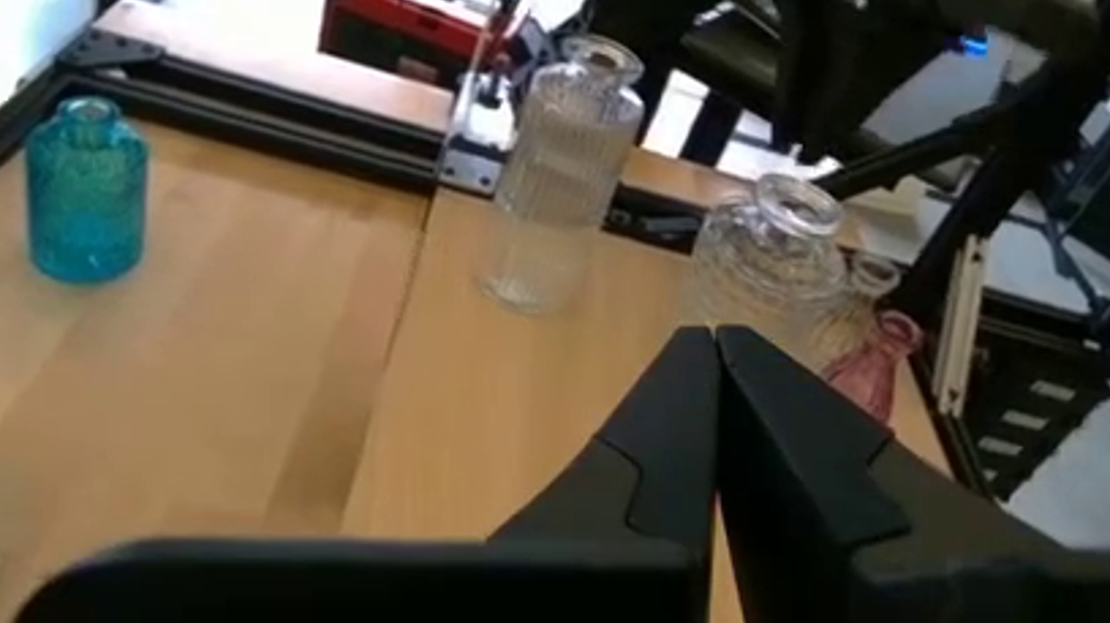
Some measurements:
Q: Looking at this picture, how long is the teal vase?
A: About 11.5 centimeters
